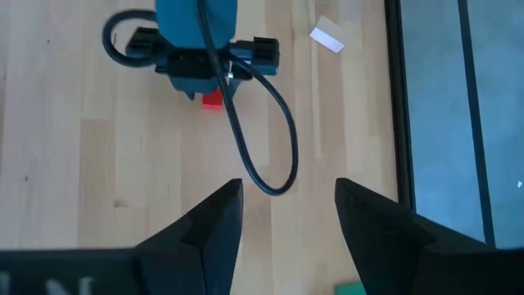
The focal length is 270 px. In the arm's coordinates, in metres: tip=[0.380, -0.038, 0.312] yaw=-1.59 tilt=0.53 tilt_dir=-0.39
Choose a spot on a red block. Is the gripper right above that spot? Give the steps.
Red block: at (211, 101)
Going straight down, the gripper lands at: (226, 183)
Gap right in the picture ~ -0.027 m
Gap up in the picture ~ 0.127 m
Picture right, in the arm's axes = (cos(yaw), sin(yaw)) = (cos(-1.59), sin(-1.59)) = (-0.019, -1.000)
Picture up, in the arm's axes = (-sin(yaw), cos(yaw)) = (1.000, -0.019)
Move = gap right * picture right + gap up * picture up = -0.027 * (-0.019, -1.000) + 0.127 * (1.000, -0.019) = (0.128, 0.025) m
Target = tip + move = (0.380, -0.038) + (0.128, 0.025) = (0.508, -0.013) m
Distance to move = sqrt(0.128**2 + 0.025**2) = 0.130 m
Lined up (within 0.02 m)? 0.130 >= 0.02, so no
